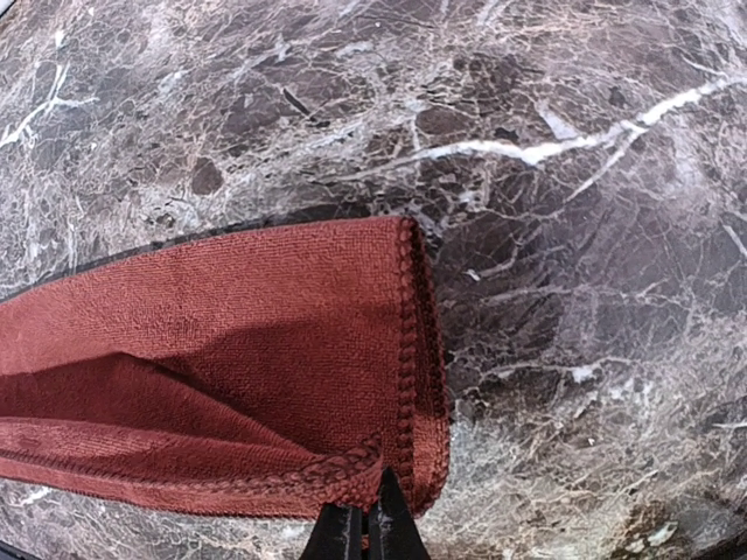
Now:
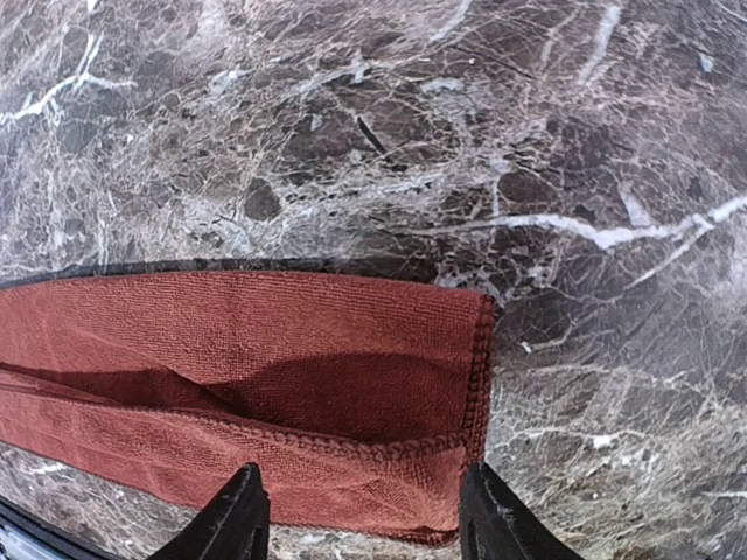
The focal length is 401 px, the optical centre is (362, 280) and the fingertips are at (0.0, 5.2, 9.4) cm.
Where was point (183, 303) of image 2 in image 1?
[135, 284]
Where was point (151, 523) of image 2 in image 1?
[134, 538]
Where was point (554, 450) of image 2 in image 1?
[532, 390]
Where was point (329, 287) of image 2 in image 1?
[258, 238]
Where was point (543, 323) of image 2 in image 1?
[486, 248]
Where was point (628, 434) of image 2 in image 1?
[611, 362]
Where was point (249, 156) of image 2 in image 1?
[193, 140]
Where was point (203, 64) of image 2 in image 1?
[153, 71]
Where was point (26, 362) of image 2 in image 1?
[6, 373]
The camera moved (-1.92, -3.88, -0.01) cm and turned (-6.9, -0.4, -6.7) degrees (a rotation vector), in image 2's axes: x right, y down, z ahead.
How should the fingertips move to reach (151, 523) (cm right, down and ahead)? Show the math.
Same point in image 1: (134, 538)
Lens distortion: significant, but it mostly cancels in the depth
With the camera's turn undone = (134, 538) rotated by (6.9, 0.4, 6.7) degrees = (128, 448)
Disparity in y = 448 − 523 = -75 px
Pixels from centre = 448 − 280 = 168 px
Depth = (focal length × move down − pixels from centre × move ahead) / disparity = (401 × (-3.88) − 168 × (-0.01)) / (-75) = (-1555.88 − (-1.68)) / (-75) = -1554.2 / (-75) = 20.7 cm
Right of the camera ≈ -14.0 cm
Down from the camera ≈ 16.1 cm
From the fingertips = (right, down, depth) − fingertips = (-14.0, 16.1, 20.7) − (0.0, 5.2, 9.4) = (-14.0, 10.9, 11.3) cm
Between the fingers? no
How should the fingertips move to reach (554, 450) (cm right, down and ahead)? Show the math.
Same point in image 1: (532, 390)
Lens distortion: too large to triangulate
Estimated depth ≈ 14.3 cm
Right of the camera ≈ 8.0 cm
Down from the camera ≈ 7.1 cm
From the fingertips = (right, down, depth) − fingertips = (8.0, 7.1, 14.3) − (0.0, 5.2, 9.4) = (8.0, 1.9, 4.9) cm
Between the fingers? no
